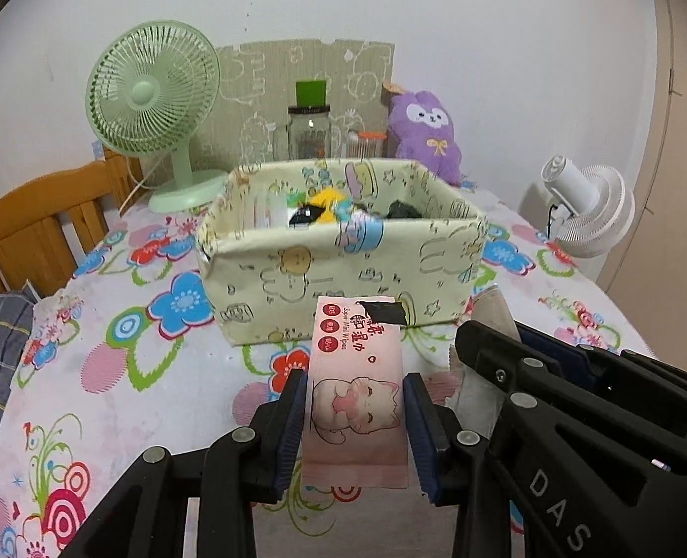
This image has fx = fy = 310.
Q1. Camera distance of the spot at (276, 325), in metres?
A1. Approx. 0.212 m.

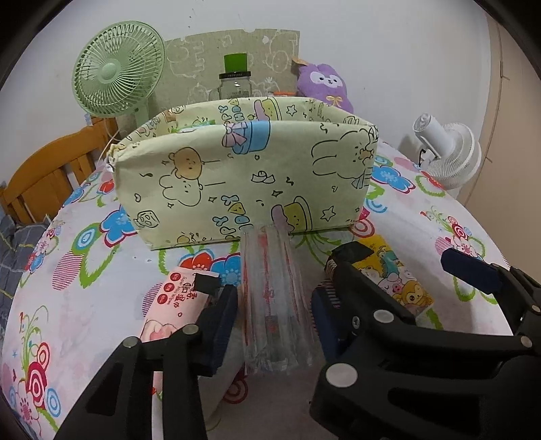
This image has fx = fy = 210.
Q2. Camera distance of the spot at (274, 174), in metres?
A2. Approx. 0.131 m.

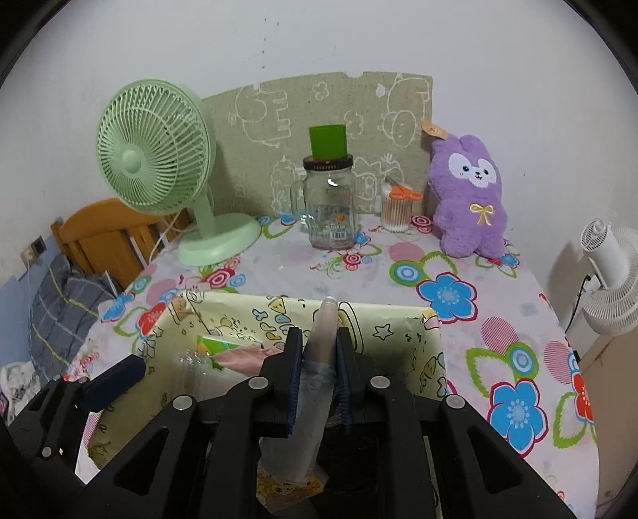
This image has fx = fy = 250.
Q3. Camera distance of the spot at (243, 205), in metres?
A3. Approx. 0.513 m.

